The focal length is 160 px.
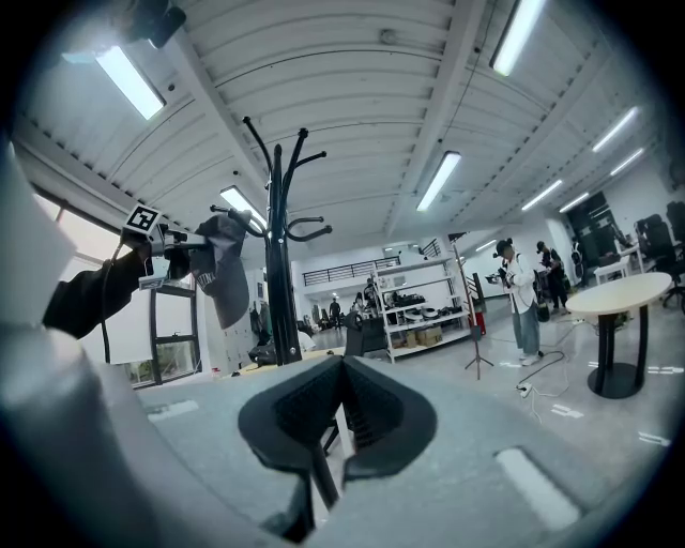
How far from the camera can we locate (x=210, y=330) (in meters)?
2.297

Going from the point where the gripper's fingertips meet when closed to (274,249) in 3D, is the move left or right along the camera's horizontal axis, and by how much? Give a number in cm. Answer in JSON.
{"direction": "left", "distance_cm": 15.0}

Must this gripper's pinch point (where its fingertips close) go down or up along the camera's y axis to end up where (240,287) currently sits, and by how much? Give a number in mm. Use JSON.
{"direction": "up", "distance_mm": 29}

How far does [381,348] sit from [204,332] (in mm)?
3242

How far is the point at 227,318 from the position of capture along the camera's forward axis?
11.84 inches

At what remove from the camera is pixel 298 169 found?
67.06 inches

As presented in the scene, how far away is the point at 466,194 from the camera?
255.4cm

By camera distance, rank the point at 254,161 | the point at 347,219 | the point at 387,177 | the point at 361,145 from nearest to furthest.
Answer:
the point at 254,161
the point at 361,145
the point at 387,177
the point at 347,219

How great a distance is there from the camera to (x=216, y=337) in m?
2.269

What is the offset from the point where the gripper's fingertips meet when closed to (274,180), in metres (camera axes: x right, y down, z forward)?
(-0.189, -0.321, 0.282)

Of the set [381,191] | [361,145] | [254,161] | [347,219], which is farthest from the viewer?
[347,219]

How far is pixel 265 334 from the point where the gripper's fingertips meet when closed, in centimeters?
442.6

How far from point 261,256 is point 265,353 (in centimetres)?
280.0

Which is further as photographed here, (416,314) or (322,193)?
(416,314)

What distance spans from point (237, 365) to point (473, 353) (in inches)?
160.37

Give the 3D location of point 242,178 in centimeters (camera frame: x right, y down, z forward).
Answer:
(-123.5, -118.7, 156.8)

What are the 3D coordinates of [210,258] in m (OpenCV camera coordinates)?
(-0.296, -0.040, 0.292)

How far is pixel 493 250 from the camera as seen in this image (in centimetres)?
347.5

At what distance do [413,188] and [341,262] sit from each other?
8.843 ft

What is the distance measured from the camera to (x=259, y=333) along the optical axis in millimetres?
3631

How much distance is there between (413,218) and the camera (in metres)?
3.310

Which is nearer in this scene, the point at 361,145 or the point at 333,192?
the point at 361,145

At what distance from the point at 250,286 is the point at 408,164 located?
415.7 centimetres

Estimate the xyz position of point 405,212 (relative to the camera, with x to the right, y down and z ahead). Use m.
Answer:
(1.217, -1.294, 3.005)

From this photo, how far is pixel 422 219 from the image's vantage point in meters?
3.423

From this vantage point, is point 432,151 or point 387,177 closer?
point 432,151

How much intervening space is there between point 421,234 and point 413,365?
9.406ft
